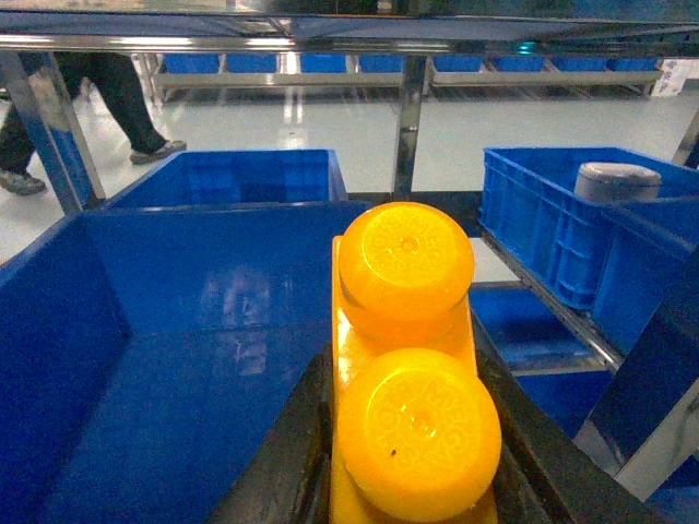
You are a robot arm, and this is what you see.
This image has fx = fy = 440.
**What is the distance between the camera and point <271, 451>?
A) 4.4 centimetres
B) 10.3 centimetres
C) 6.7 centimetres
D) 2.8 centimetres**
C

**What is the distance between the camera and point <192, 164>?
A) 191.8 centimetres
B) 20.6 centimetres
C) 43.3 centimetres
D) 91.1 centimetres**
D

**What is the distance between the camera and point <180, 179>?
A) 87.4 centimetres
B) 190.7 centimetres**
A

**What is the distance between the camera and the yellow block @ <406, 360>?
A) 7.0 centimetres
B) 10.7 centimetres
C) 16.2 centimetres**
A

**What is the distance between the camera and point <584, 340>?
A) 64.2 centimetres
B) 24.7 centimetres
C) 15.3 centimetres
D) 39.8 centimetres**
A

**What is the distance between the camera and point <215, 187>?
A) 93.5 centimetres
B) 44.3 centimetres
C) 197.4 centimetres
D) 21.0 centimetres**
A

